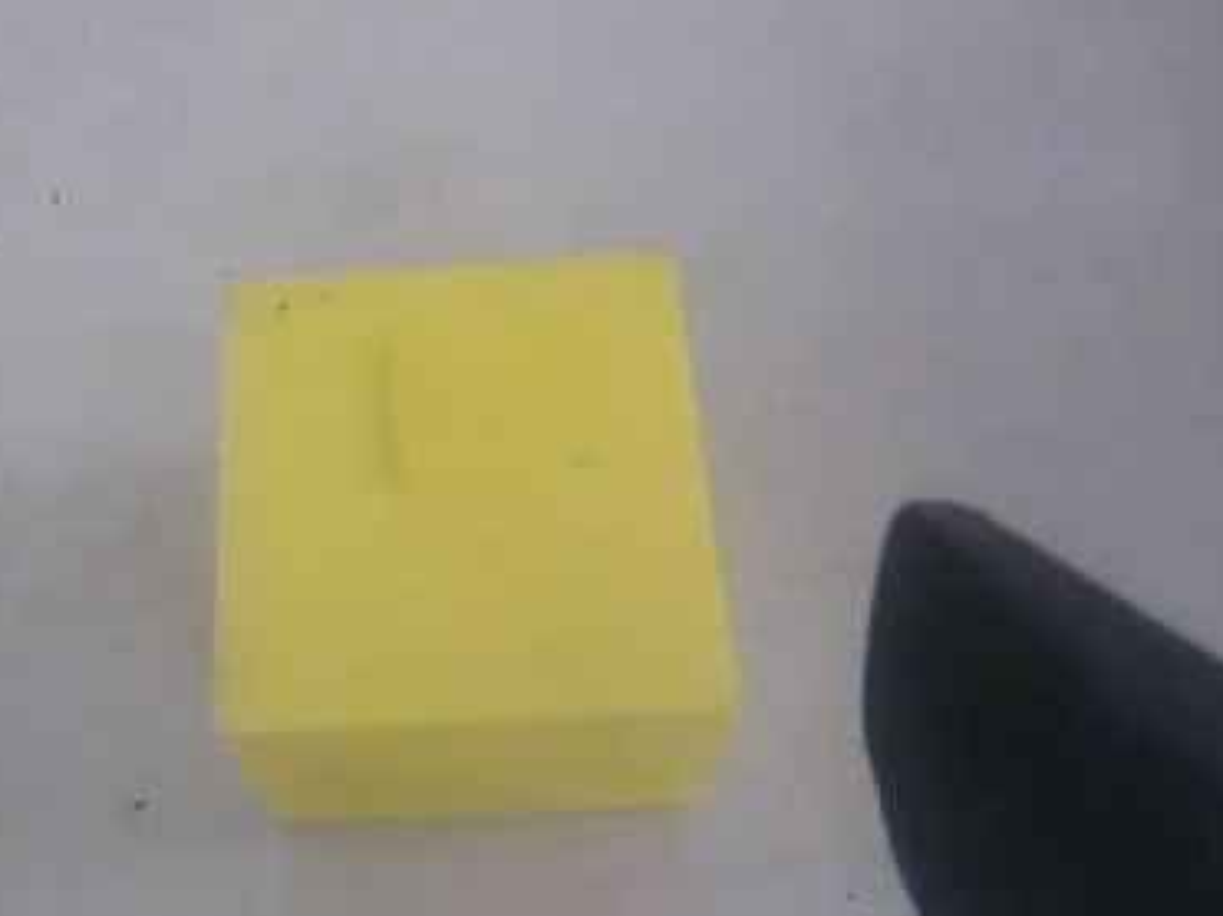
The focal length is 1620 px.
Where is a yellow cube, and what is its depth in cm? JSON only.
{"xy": [476, 614], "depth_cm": 18.5}
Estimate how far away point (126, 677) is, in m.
0.247
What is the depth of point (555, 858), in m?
0.231
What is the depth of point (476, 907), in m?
0.228
